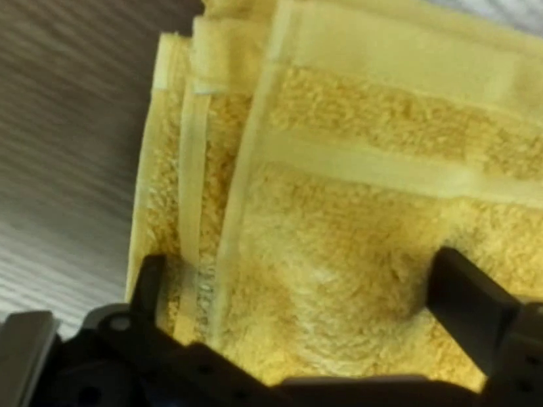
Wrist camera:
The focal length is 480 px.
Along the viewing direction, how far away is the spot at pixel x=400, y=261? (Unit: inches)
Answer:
6.0 inches
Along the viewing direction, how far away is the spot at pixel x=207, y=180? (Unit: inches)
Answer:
5.3 inches
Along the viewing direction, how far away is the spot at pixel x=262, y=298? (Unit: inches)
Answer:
5.9 inches
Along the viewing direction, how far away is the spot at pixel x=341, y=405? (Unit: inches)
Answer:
3.5 inches
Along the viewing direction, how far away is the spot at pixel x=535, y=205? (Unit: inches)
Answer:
6.1 inches
